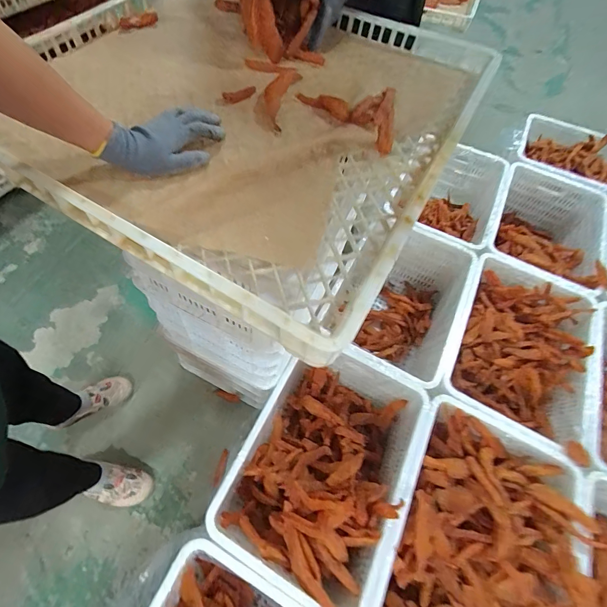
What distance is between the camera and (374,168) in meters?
0.53

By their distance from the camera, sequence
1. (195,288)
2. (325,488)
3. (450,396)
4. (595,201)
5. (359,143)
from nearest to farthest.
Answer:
(195,288) < (359,143) < (325,488) < (450,396) < (595,201)

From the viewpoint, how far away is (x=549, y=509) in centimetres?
85.6

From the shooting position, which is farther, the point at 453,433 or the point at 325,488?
the point at 453,433

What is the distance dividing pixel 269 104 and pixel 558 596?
108.4cm

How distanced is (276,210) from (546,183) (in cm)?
137.5

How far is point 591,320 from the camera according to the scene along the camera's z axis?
110.6cm

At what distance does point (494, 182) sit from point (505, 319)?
2.082 ft

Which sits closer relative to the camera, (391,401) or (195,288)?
(195,288)

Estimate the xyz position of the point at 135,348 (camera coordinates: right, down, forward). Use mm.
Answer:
(-588, 156, 1150)

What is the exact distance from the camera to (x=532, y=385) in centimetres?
105.9

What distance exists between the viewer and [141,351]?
3.773ft

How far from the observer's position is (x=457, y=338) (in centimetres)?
109.8

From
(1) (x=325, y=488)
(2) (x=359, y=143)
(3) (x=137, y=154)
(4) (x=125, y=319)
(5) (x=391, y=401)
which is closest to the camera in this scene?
(3) (x=137, y=154)

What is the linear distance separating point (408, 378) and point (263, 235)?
66.2 centimetres

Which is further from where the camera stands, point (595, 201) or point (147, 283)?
point (595, 201)

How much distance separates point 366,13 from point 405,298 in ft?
2.87

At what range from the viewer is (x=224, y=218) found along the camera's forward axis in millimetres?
435

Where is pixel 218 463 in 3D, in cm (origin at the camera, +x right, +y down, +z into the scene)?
(-25.7, 47.0, 102.0)

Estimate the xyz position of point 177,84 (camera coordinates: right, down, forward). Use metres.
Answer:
(-0.229, -0.394, 0.579)

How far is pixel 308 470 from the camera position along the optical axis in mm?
934

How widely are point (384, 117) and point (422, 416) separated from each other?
686 mm

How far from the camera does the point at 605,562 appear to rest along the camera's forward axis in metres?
0.86
